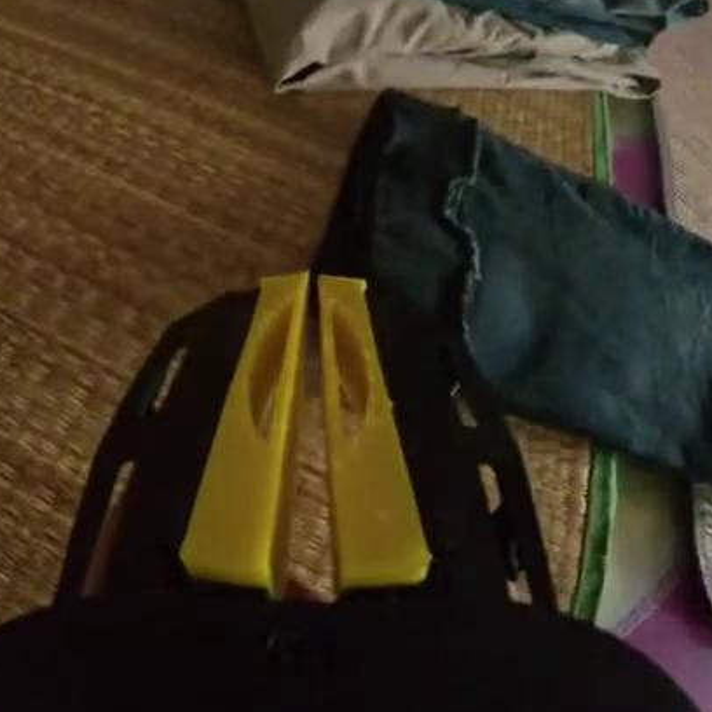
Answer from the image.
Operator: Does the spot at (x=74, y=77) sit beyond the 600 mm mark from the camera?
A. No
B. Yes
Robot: A.
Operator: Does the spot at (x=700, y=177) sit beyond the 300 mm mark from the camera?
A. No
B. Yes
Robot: B.
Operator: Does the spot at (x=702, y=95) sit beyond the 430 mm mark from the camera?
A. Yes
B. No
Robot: A.
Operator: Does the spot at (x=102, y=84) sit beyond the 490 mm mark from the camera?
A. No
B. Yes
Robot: A.
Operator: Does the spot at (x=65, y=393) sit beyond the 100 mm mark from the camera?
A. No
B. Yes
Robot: B.
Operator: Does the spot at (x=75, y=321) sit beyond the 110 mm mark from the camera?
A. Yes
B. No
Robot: A.
